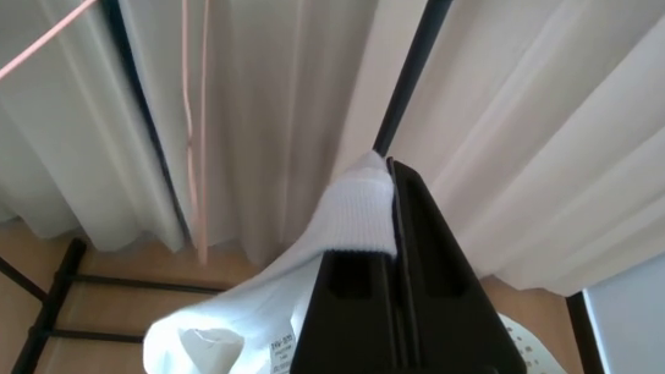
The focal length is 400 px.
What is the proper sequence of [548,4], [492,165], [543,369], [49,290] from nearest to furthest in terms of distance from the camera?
[548,4], [492,165], [543,369], [49,290]

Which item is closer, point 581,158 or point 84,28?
point 84,28

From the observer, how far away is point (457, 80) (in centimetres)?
66.4

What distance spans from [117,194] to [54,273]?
0.390m

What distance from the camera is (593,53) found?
0.582 m

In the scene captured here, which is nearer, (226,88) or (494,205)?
(226,88)

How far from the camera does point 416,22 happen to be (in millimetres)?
572

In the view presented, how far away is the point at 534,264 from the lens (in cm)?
127.1

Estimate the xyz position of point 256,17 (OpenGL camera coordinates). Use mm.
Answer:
(-109, 246, -585)

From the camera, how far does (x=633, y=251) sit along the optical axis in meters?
1.121

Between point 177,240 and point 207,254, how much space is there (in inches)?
4.92

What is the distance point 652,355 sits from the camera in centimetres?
109.1

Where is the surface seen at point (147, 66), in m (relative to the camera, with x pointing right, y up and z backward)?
(-0.291, 0.191, -0.645)

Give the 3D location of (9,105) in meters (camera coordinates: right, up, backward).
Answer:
(-0.587, 0.148, -0.751)

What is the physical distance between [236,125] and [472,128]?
44.7cm

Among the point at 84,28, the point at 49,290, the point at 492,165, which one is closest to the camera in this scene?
the point at 84,28

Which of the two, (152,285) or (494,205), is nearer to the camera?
(494,205)

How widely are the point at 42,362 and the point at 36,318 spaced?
0.419ft

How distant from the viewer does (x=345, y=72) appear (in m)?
0.655

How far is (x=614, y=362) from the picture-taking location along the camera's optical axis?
1.211 meters

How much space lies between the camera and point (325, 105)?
2.444 ft

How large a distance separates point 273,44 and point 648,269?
1251mm

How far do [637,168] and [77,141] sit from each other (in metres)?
1.195
